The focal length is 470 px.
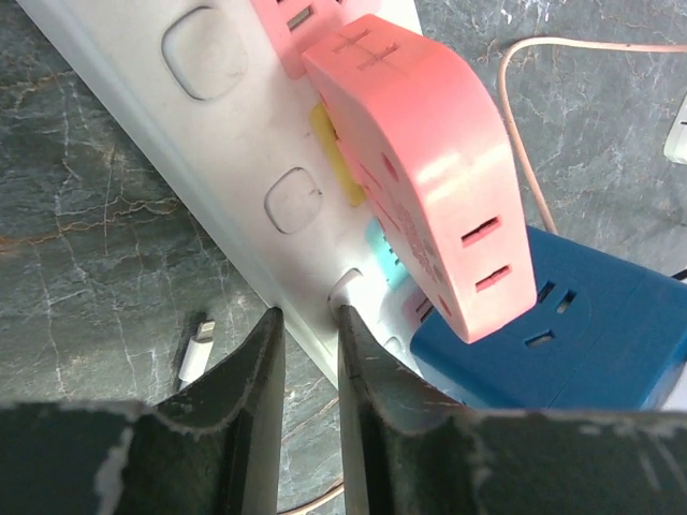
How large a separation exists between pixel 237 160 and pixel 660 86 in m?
0.371

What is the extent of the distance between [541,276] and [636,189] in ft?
1.032

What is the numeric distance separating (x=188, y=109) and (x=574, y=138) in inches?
10.34

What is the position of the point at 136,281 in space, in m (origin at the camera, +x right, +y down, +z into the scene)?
(-0.059, 0.007, 0.130)

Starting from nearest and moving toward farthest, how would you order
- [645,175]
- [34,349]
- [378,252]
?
1. [34,349]
2. [378,252]
3. [645,175]

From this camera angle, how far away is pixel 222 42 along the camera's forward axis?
0.304 ft

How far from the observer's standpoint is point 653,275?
13.8 cm

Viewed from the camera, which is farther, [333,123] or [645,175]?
[645,175]

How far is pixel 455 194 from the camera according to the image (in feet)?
0.240

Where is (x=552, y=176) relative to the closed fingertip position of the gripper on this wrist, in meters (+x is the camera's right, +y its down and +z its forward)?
(0.136, -0.068, 0.138)

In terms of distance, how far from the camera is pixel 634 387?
0.120 meters

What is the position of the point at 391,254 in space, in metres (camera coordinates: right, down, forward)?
(0.015, -0.001, 0.148)

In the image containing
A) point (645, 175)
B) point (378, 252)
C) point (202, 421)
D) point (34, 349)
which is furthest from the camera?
point (645, 175)

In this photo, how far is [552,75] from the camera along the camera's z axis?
0.243 meters

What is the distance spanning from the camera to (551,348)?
0.449 ft

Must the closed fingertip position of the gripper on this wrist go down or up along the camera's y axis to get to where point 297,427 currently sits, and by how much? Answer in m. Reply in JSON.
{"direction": "down", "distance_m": 0.057}

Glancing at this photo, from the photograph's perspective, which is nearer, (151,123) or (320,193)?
(151,123)

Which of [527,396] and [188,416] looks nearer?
[188,416]

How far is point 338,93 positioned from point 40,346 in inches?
3.97

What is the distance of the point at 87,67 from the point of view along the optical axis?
0.087m

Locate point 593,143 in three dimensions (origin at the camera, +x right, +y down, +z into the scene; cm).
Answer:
(16.1, -7.4, 30.8)

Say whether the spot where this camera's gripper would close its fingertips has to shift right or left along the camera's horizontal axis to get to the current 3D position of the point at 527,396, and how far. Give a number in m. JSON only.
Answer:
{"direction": "right", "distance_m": 0.061}

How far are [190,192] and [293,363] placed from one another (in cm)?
10.0

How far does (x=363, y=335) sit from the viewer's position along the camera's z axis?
116 mm

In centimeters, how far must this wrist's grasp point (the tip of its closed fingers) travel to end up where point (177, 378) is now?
4.9

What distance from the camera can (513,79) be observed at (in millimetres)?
221

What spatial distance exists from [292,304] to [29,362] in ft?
0.235
